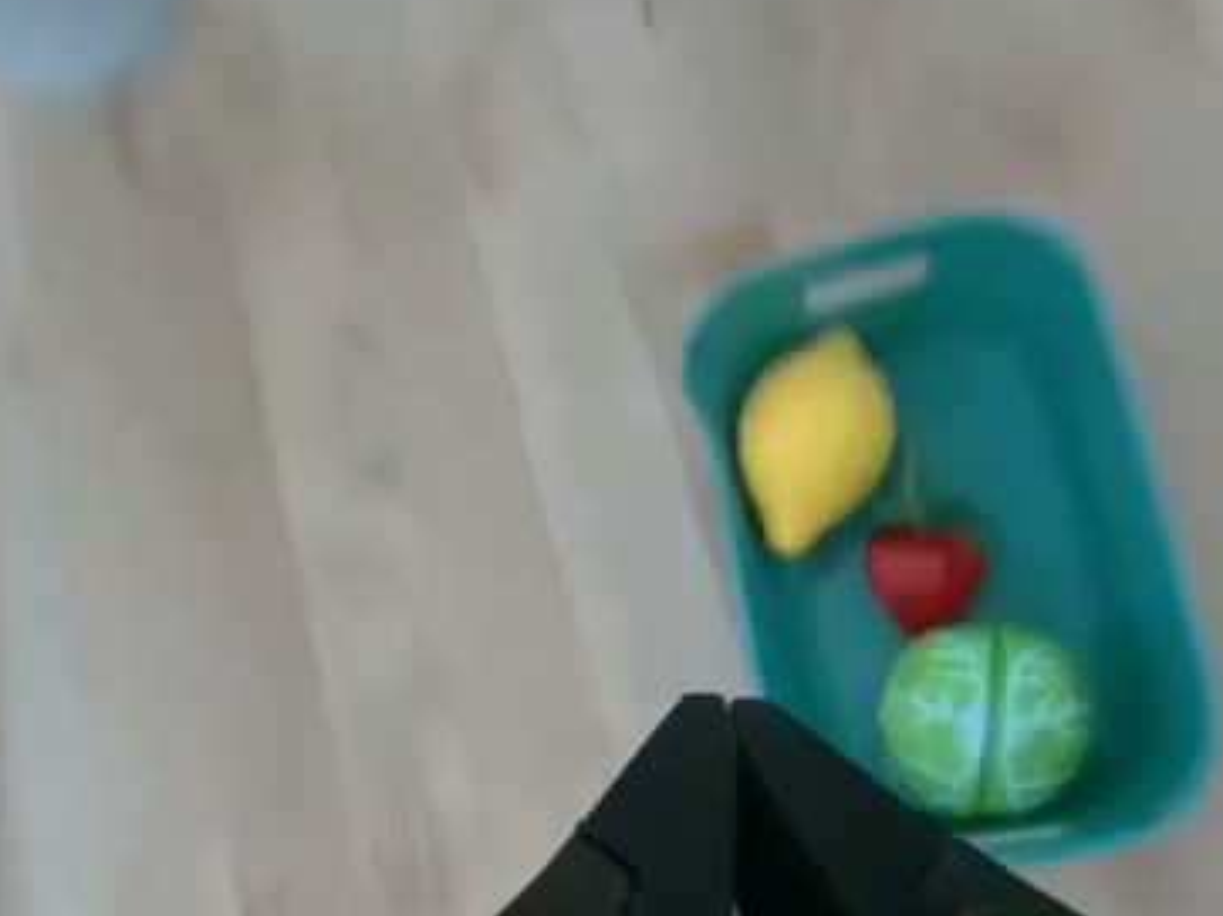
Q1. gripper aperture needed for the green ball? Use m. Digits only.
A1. 0.048

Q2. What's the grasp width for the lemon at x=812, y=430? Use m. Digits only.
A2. 0.043

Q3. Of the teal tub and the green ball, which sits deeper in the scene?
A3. teal tub

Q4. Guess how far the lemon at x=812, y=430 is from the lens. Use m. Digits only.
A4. 0.287

